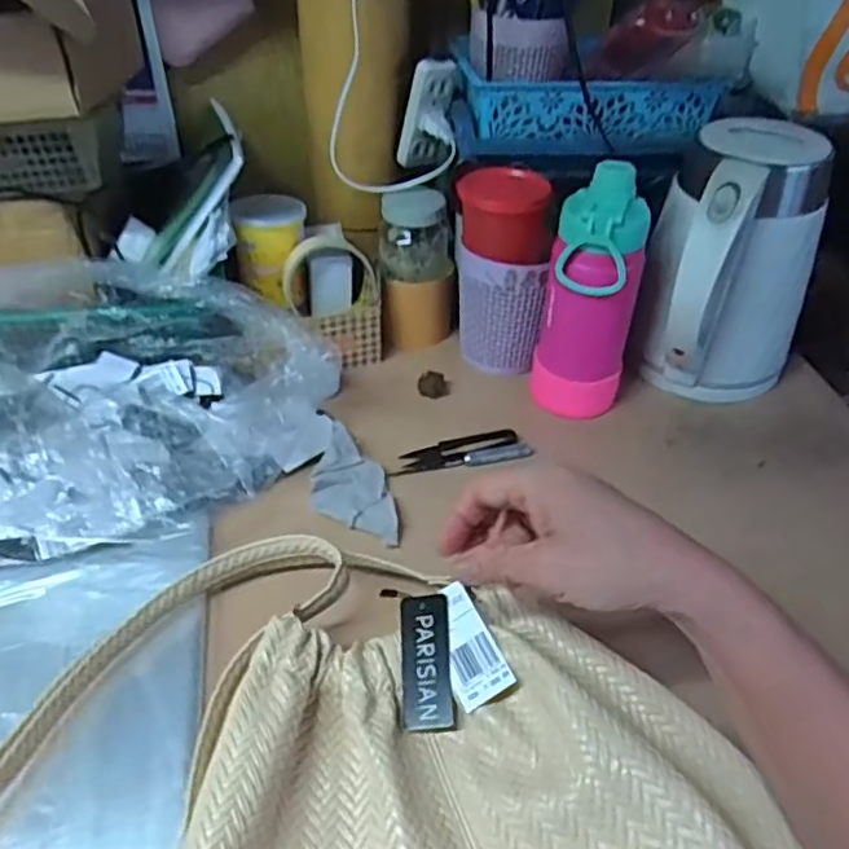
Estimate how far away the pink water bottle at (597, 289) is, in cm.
61.0
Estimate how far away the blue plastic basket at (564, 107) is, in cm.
70.1
